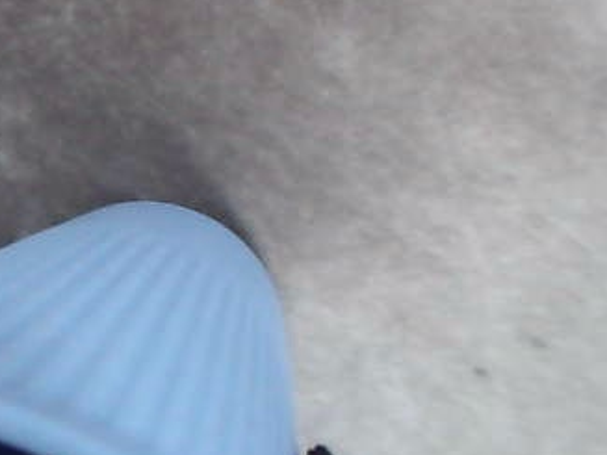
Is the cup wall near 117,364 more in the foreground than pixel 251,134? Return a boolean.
true
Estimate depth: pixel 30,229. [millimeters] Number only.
189
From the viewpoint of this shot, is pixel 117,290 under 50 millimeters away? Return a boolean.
false
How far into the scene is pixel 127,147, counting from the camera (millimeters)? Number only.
184
